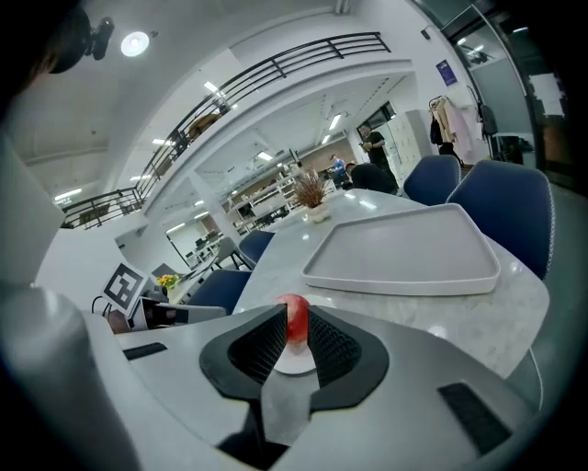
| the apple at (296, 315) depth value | 0.184 m |
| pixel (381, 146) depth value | 2.183 m |
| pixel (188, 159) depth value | 2.275 m |
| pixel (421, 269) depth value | 0.191 m |
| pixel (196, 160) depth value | 2.304 m |
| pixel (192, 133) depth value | 2.331 m |
